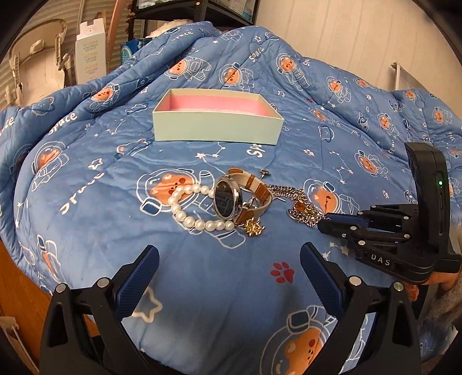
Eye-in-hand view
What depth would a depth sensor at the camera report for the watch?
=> ~6.4 inches.
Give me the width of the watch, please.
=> ~2.1 inches.
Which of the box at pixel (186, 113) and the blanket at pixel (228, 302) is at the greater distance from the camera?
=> The box.
